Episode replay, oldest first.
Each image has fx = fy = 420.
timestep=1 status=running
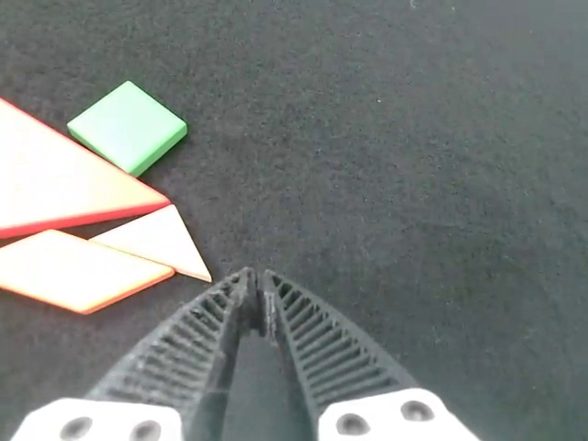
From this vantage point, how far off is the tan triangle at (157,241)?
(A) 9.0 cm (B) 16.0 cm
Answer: B
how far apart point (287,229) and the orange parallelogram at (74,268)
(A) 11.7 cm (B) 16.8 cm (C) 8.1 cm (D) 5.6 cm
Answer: C
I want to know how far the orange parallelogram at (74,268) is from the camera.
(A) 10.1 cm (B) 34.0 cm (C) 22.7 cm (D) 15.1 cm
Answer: D
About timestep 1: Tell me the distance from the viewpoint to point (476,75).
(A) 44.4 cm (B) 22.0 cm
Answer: B
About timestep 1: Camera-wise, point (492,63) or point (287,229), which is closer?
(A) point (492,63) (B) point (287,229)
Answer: B
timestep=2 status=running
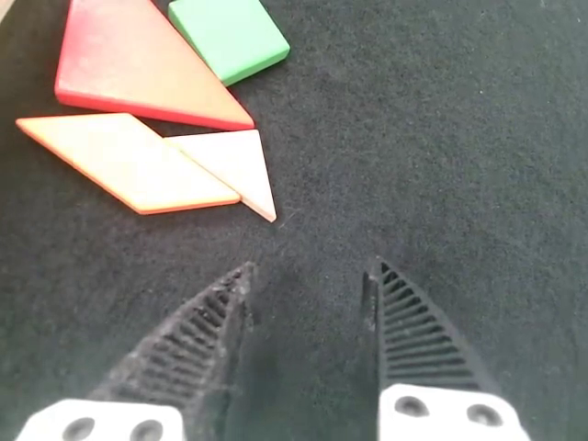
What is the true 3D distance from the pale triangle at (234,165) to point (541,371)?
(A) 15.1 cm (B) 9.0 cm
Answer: A
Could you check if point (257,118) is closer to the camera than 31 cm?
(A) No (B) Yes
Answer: B
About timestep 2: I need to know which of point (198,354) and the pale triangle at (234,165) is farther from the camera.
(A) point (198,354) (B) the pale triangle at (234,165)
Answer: B
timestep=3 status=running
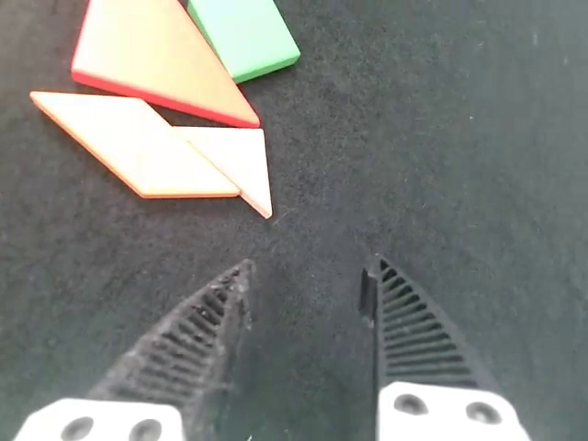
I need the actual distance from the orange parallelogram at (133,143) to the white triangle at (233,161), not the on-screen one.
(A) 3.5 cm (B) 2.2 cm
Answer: A
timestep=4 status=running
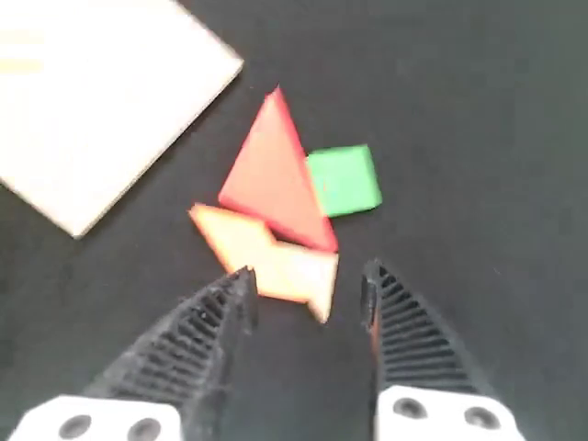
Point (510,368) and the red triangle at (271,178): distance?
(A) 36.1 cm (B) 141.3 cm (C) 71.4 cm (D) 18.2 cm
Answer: D
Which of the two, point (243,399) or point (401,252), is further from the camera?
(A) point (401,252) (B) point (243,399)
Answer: A
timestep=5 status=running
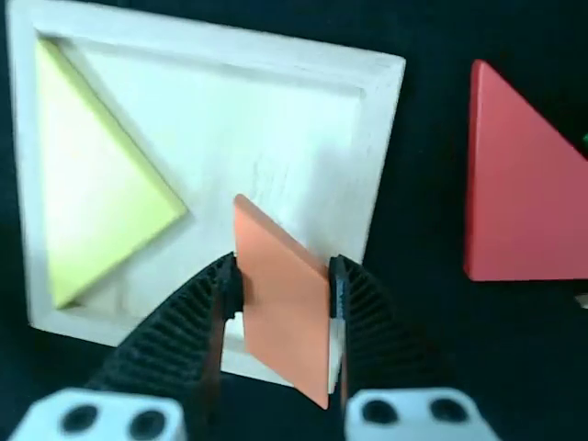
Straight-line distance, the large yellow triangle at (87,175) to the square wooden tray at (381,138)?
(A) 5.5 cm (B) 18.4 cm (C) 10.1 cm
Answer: C
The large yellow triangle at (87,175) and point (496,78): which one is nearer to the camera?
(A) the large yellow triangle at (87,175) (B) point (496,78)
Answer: B
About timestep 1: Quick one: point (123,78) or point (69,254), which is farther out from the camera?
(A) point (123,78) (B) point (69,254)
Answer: A
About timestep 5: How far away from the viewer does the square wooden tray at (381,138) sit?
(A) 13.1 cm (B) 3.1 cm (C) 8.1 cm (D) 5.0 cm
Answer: A
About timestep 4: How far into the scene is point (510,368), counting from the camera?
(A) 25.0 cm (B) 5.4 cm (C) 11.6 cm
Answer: A
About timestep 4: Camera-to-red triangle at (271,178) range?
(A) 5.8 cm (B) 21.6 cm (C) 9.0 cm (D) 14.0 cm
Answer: B
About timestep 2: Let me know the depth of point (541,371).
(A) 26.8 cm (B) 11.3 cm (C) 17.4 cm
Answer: C
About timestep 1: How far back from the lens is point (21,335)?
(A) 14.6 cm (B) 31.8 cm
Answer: A
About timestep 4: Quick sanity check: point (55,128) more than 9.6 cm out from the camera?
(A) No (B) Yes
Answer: B
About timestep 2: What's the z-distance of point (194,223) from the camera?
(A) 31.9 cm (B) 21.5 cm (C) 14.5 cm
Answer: C
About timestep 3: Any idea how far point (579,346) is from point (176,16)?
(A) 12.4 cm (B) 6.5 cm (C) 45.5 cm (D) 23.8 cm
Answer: D
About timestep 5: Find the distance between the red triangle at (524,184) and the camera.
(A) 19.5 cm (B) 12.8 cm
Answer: B
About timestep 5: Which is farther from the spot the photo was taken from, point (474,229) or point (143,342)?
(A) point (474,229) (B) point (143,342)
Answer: A
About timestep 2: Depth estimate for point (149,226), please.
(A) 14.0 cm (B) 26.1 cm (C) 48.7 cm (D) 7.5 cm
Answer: A
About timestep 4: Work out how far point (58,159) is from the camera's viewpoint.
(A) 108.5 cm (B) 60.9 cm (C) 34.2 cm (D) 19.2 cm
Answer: D
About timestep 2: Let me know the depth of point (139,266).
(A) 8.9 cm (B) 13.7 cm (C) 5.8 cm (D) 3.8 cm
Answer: B
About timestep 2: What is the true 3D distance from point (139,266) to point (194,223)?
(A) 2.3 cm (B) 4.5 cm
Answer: A
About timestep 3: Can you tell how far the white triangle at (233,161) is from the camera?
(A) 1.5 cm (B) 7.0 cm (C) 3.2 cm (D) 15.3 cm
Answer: D
